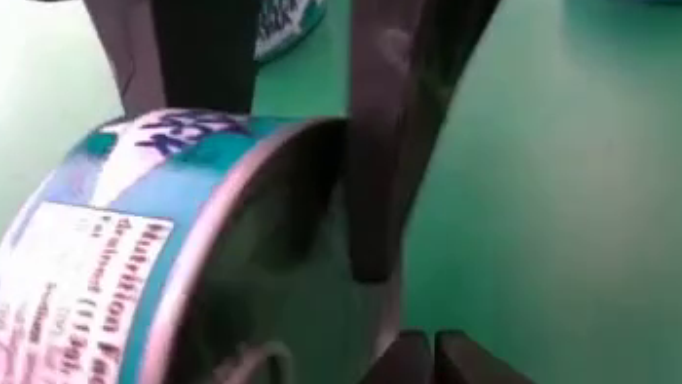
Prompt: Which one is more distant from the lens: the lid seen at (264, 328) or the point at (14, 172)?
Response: Looks like the point at (14, 172).

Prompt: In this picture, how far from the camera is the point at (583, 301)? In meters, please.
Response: I'd say 0.15 m.

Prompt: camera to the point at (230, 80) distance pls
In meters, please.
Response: Its depth is about 0.14 m.

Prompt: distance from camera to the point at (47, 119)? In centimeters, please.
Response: It's 27 cm away.

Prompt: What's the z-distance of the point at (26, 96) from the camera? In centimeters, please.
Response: That's 29 cm.

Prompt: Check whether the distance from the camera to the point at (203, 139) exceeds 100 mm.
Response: no

